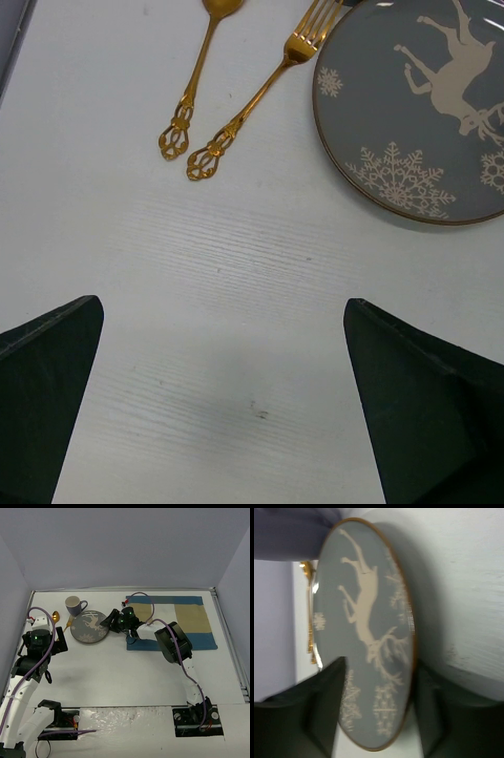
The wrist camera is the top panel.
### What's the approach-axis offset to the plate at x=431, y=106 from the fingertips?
around 0.241 m

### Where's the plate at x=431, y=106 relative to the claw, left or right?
right

